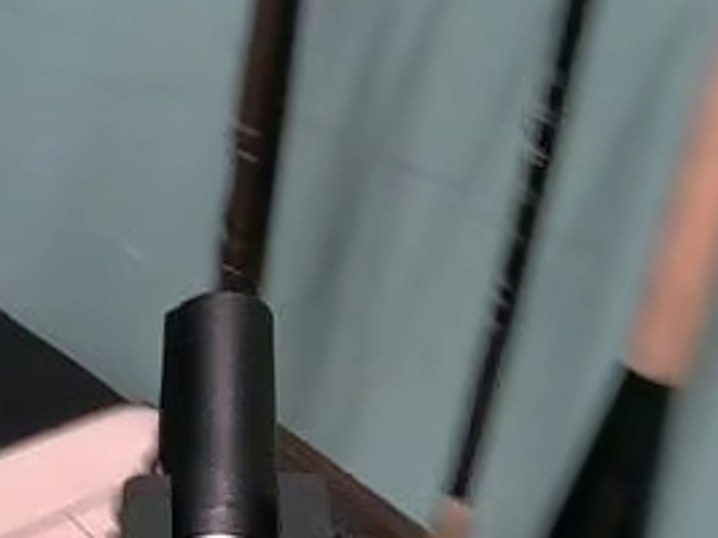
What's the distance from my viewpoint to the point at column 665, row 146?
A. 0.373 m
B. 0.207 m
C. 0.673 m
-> A
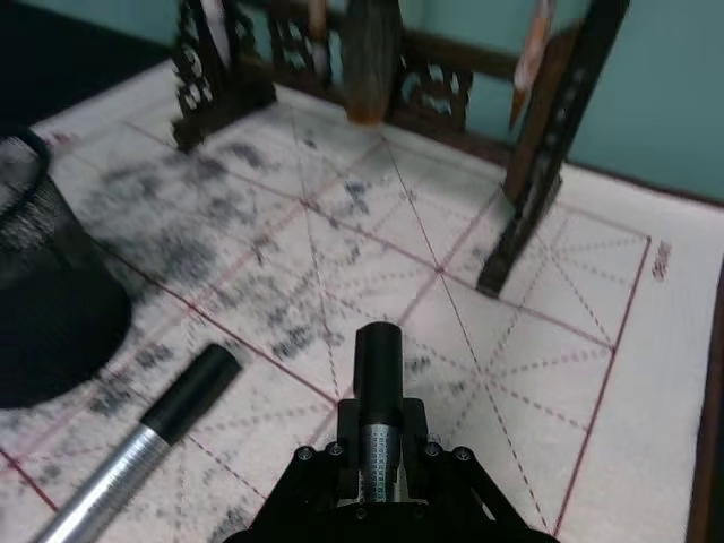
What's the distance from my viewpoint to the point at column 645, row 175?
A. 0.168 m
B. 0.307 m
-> B
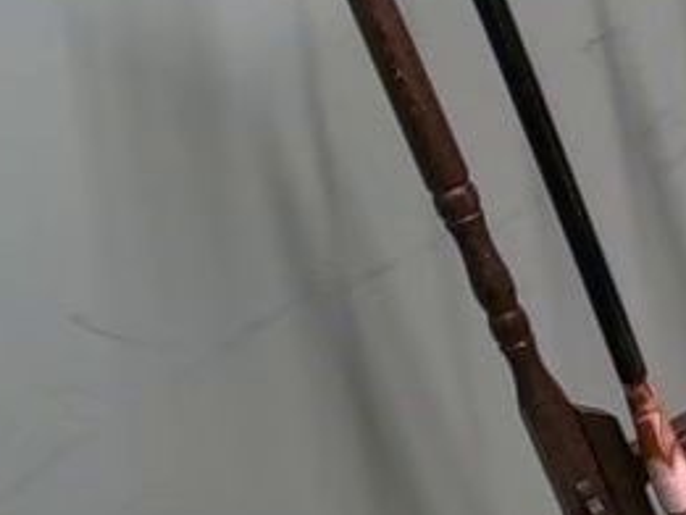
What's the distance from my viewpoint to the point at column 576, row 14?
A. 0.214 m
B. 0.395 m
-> B
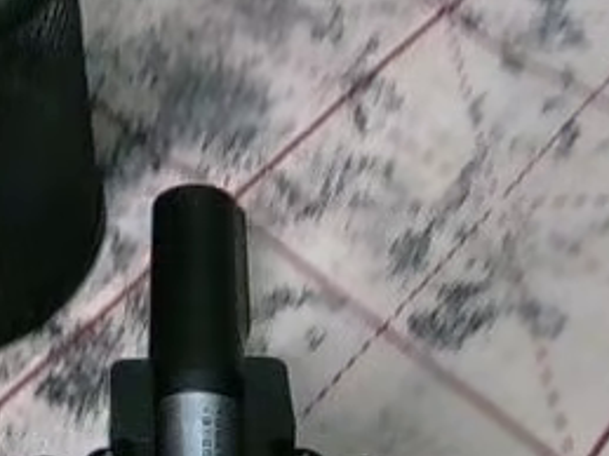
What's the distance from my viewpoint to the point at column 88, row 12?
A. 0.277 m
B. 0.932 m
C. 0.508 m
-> A
